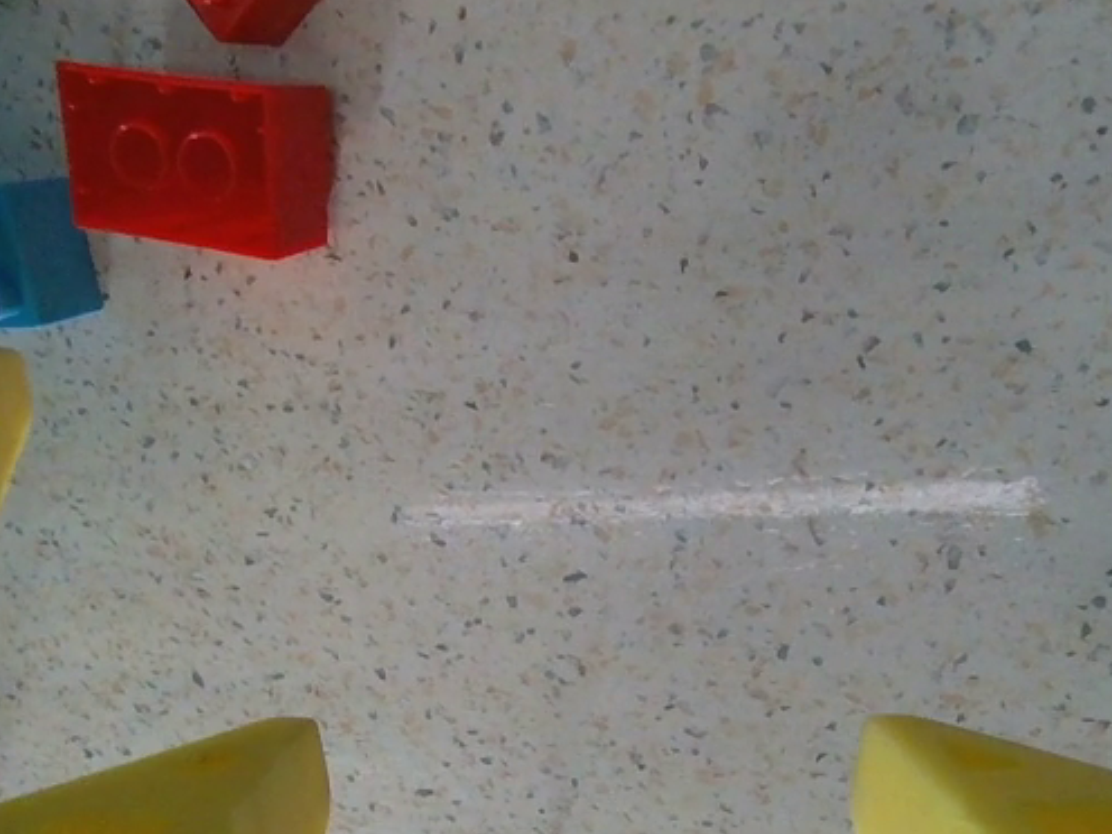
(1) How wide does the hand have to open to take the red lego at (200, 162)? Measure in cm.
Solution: 3.1 cm
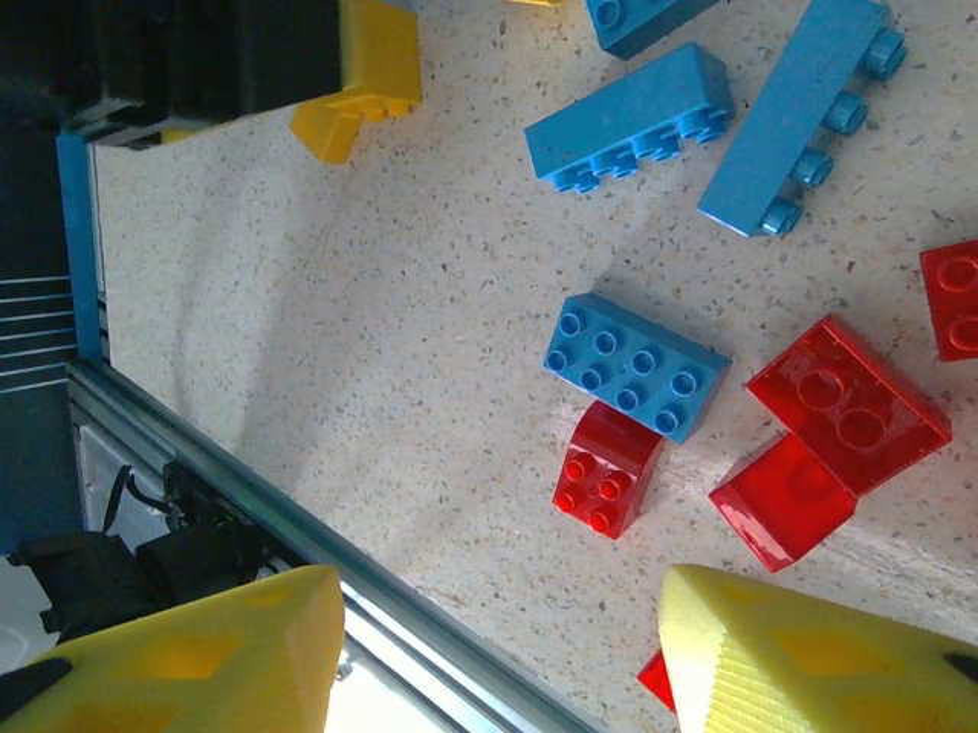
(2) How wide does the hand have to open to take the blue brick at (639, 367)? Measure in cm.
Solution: 3.4 cm
